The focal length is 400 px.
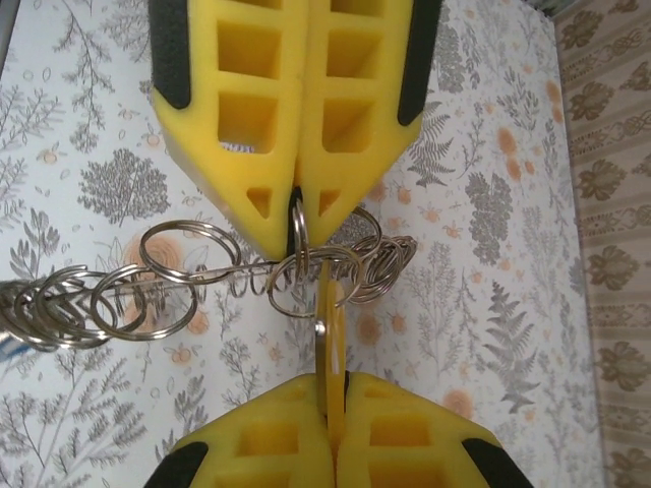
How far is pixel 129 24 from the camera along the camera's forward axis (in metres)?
0.325

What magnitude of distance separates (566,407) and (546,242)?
221 mm

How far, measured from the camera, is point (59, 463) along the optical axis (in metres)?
0.252

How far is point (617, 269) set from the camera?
58.7 cm

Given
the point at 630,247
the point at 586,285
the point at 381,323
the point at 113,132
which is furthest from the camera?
the point at 586,285

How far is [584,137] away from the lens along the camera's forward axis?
2.161 ft

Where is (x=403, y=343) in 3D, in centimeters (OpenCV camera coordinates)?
(7.6, 10.1, 40.4)

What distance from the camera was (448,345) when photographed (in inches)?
17.07

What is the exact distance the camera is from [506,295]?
1.626ft

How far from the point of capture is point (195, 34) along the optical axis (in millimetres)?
64

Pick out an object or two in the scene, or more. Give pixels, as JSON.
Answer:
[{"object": "brass-gold key", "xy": [328, 325]}, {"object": "round ring", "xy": [310, 280]}, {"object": "chain", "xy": [92, 295]}]

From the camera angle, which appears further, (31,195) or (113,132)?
(113,132)

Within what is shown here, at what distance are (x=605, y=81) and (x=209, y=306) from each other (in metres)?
0.712

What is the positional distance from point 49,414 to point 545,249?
581mm

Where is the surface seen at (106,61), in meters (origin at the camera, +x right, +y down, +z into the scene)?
(-0.176, -0.144, 0.311)

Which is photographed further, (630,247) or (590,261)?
(590,261)

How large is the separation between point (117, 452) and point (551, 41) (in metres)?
0.830

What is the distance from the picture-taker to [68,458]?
0.837ft
